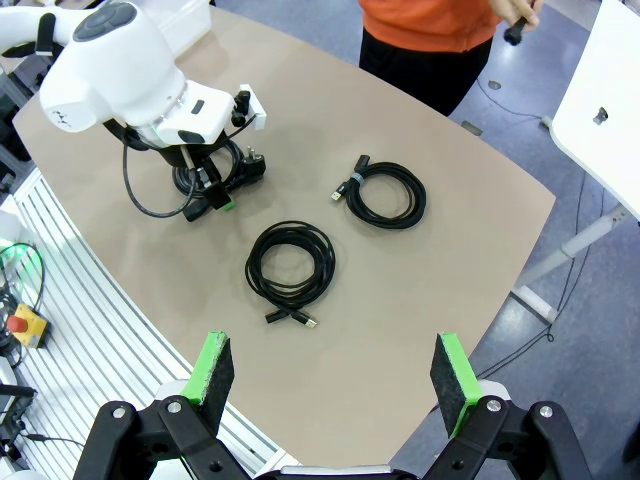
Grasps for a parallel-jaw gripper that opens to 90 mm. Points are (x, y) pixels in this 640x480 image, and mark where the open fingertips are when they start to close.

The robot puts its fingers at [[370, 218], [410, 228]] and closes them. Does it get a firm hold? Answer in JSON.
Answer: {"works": false, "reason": "too_narrow"}

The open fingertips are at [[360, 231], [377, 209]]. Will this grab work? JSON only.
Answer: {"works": true}

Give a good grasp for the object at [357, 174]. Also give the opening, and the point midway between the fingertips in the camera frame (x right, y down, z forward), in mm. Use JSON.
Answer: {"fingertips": [[346, 176], [368, 188]], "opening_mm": 40, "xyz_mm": [58, -105, 568]}

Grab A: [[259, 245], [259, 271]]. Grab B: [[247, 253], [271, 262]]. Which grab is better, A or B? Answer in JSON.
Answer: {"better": "B", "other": "too_narrow"}

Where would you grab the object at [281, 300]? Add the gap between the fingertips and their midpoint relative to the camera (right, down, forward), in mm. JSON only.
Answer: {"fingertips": [[301, 275], [329, 297]], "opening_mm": 52, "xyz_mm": [-8, 54, 514]}

